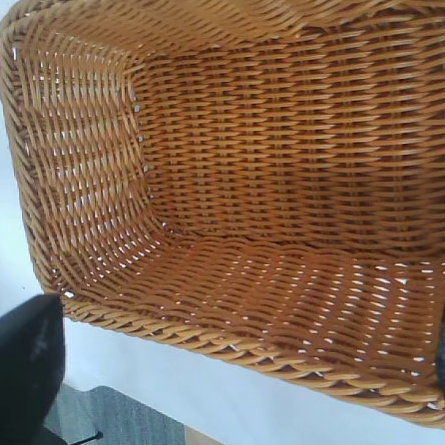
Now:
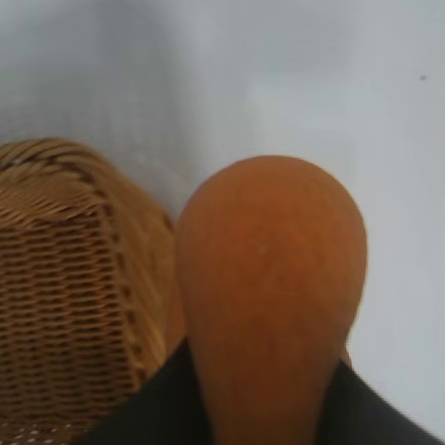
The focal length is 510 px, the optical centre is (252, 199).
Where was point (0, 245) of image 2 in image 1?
[263, 59]
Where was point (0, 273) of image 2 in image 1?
[262, 90]
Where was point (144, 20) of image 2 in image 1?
out of view
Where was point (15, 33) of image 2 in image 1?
out of view
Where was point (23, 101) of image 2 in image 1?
out of view
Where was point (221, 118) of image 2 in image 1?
out of view
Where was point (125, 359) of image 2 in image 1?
on the gripper
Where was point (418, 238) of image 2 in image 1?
out of view
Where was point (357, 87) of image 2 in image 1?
out of view
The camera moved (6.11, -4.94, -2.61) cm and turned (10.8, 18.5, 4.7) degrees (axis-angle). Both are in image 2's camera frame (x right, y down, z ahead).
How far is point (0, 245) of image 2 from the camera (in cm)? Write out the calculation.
Same point in image 1: (263, 59)
Lens distortion: small
Corrected for the turn = (263, 59) rotated by (-10.8, -18.5, -4.7) degrees = (88, 161)
Parallax in x = 88 − 0 = 88 px
Pixels from centre = 88 − 252 = -164 px
Depth = (focal length × move right − pixels from centre × move ahead) ÷ parallax = (510 × 6.11 − (-164) × (-2.61)) ÷ 88 = (3116.1 − 428.04) ÷ 88 = 2688.06 ÷ 88 = 30.5 cm
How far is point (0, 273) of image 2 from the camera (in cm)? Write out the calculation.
Same point in image 1: (262, 90)
Lens distortion: small
Corrected for the turn = (262, 90) rotated by (-10.8, -18.5, -4.7) degrees = (88, 192)
Parallax in x = 88 − 0 = 88 px
Pixels from centre = 88 − 252 = -164 px
Depth = (focal length × move right − pixels from centre × move ahead) ÷ parallax = (510 × 6.11 − (-164) × (-2.61)) ÷ 88 = (3116.1 − 428.04) ÷ 88 = 2688.06 ÷ 88 = 30.5 cm
